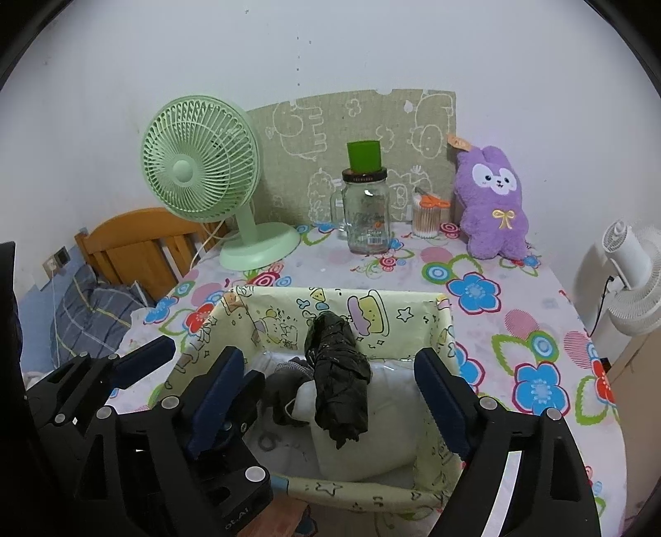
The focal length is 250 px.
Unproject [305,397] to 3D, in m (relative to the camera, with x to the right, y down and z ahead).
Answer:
(-0.017, 0.083, 0.173)

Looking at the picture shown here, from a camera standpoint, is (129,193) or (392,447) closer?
(392,447)

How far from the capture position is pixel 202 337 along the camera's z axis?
0.614 ft

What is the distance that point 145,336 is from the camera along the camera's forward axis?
0.334 meters

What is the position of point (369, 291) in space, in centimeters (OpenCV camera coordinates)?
(3.2, 0.7, 19.9)

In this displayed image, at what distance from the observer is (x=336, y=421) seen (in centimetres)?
13.0

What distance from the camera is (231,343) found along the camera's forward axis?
21.9 cm

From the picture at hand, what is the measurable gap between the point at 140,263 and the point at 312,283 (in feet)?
2.475

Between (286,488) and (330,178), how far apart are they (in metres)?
0.518

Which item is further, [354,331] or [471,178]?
[471,178]

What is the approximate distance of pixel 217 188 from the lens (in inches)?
12.64

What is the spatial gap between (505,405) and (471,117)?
482mm

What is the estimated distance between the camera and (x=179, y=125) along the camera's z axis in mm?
262

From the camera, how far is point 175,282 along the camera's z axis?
783 mm

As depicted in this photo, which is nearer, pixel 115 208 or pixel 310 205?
pixel 310 205

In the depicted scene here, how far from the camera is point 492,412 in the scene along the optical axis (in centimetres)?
6.2

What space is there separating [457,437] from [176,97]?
0.736 meters

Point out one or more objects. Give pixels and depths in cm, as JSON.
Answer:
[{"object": "white pouch", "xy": [384, 430], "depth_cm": 15.9}, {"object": "fabric bin", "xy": [448, 331], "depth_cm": 15.6}, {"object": "worktop", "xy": [496, 289], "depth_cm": 30.9}]
